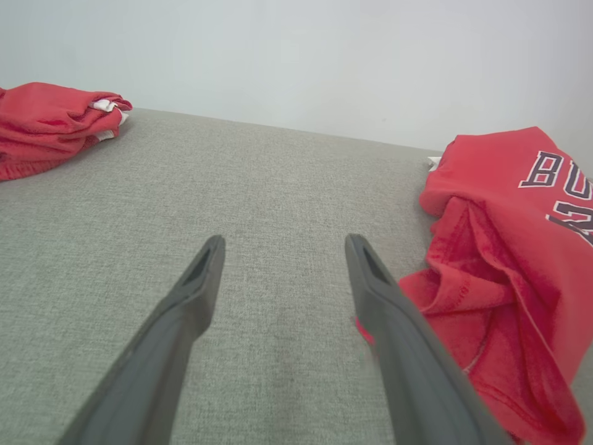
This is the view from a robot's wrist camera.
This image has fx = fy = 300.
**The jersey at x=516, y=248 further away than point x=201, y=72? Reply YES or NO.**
NO

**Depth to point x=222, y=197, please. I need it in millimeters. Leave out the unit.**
254

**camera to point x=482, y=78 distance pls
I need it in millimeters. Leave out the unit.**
598

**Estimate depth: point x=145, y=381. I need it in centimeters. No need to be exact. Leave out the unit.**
6

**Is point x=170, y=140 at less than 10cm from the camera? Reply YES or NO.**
NO

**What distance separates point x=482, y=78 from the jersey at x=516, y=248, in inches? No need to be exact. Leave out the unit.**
22

